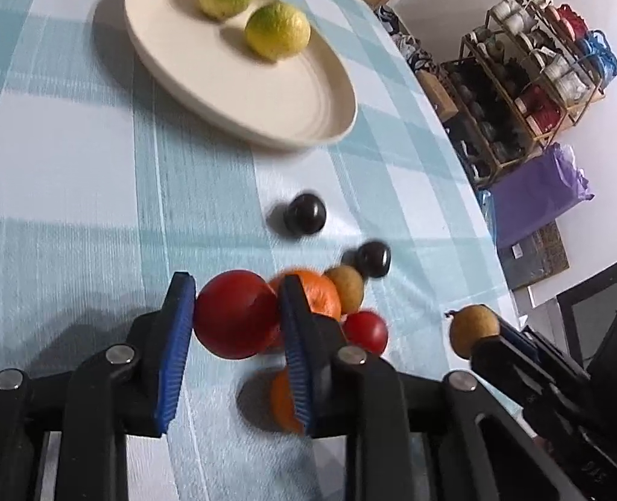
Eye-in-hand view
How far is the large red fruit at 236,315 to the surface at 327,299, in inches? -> 2.5 inches
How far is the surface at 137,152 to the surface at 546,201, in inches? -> 64.6 inches
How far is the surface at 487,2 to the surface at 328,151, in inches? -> 89.2 inches
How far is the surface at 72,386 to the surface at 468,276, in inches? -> 14.3 inches
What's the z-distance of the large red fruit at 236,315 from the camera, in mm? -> 122 millimeters
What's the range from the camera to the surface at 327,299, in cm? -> 17.7 centimeters
